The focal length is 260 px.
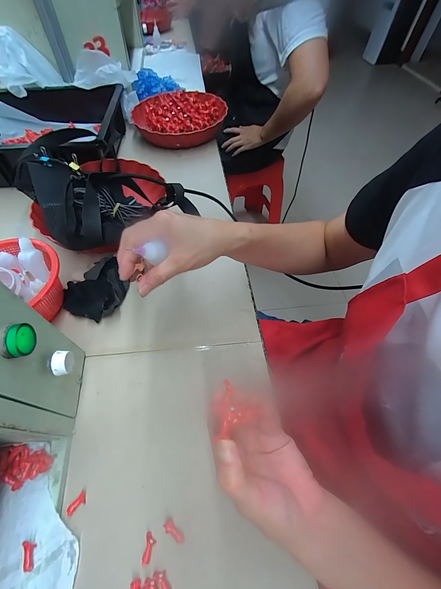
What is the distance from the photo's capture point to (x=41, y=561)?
21.7cm

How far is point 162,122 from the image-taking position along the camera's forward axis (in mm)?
619

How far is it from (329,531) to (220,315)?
0.258 meters

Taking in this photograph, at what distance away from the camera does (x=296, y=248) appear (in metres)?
0.358

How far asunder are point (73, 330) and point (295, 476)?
33.7 centimetres

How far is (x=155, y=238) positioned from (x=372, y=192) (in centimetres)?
27.7

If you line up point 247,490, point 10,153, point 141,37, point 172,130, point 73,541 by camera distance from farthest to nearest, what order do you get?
point 141,37 > point 172,130 > point 10,153 > point 73,541 > point 247,490

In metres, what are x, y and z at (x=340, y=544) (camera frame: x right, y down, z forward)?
(0.087, 0.187, 0.197)

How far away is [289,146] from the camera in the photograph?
0.996 meters

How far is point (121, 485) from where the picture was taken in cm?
26.5

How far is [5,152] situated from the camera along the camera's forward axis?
47.0cm

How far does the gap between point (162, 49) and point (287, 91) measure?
2.433 feet

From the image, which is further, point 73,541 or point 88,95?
point 88,95

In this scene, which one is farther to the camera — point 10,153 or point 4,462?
point 10,153

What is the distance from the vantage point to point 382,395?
235 mm

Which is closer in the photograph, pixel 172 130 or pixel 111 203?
pixel 111 203

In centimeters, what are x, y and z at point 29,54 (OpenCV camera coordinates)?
(-46.9, -58.1, 59.2)

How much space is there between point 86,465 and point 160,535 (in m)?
0.105

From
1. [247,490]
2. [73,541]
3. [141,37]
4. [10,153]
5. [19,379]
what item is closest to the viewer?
[247,490]

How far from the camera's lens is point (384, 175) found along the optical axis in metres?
0.338

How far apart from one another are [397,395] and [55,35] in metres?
0.956

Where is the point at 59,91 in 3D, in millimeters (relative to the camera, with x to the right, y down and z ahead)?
(-422, -524, 637)

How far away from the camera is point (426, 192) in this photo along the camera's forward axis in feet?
0.761
